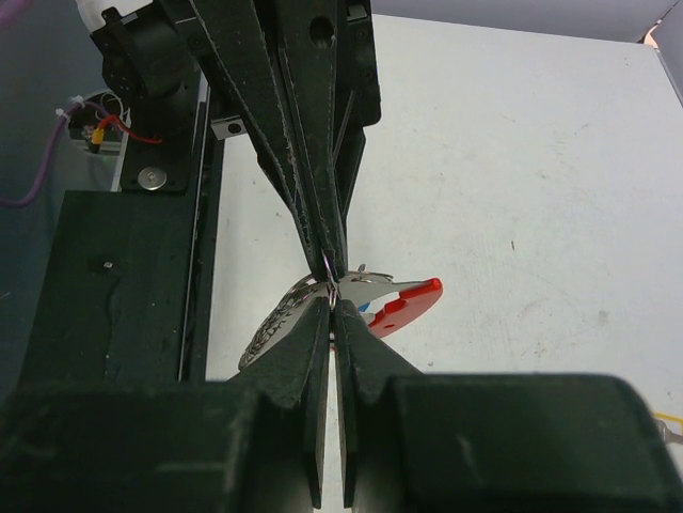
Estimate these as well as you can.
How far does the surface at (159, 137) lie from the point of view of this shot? roughly 0.475 m
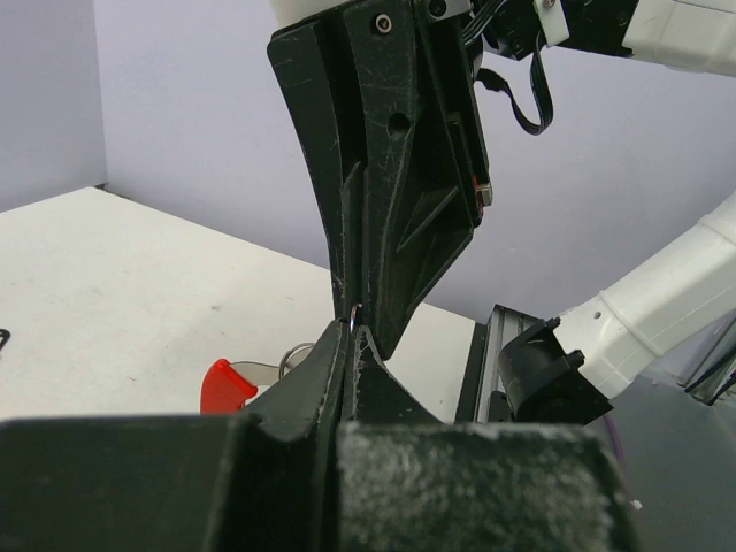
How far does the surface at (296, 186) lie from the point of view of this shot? roughly 0.721 m
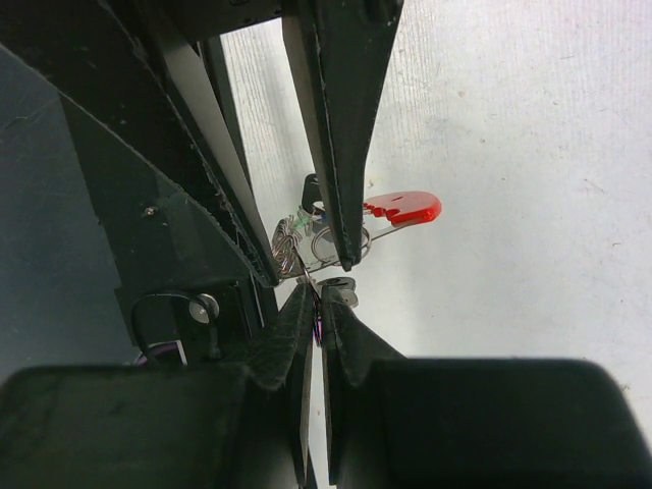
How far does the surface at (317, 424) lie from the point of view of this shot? roughly 0.419 m
